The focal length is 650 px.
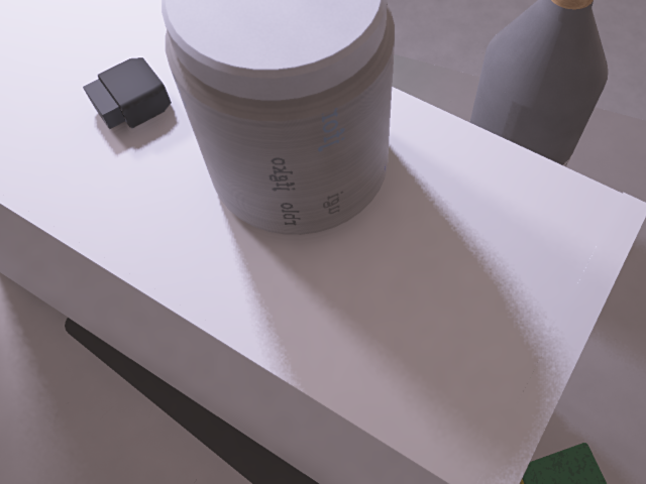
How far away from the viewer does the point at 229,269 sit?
30.2 centimetres

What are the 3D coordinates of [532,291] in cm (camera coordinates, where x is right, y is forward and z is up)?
(9.5, 28.8, -2.3)

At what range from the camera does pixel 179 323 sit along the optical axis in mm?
310

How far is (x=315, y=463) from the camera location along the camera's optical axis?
450 mm

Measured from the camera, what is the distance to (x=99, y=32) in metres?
0.380

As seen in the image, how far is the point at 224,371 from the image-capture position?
0.350 meters

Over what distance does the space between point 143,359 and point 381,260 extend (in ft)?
1.040

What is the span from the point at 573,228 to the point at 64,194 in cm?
24.9

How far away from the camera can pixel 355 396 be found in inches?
10.64

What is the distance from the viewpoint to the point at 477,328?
281mm

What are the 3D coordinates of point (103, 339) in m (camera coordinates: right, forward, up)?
(-0.202, 0.612, -0.090)

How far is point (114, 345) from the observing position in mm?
597

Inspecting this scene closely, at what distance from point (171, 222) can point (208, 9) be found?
0.117m

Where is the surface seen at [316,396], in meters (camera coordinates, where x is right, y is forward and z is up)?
(-0.003, 0.271, -0.065)

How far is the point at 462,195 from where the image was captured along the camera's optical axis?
0.315 metres

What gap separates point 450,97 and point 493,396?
21.13 inches

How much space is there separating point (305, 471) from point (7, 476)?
0.842 ft
